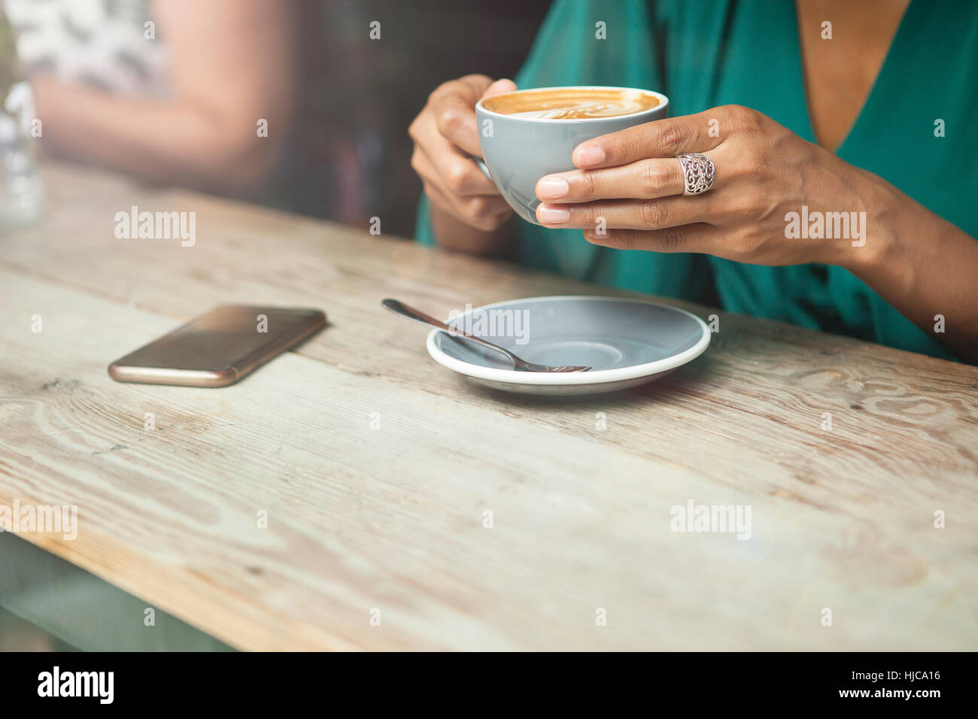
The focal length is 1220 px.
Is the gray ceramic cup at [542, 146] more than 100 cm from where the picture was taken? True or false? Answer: False
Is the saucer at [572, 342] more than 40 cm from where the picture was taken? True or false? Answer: True
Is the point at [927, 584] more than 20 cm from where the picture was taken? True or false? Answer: True
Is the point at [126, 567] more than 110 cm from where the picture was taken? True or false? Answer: False
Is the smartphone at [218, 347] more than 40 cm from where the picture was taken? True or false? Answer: True
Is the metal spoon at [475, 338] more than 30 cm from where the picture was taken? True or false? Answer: True
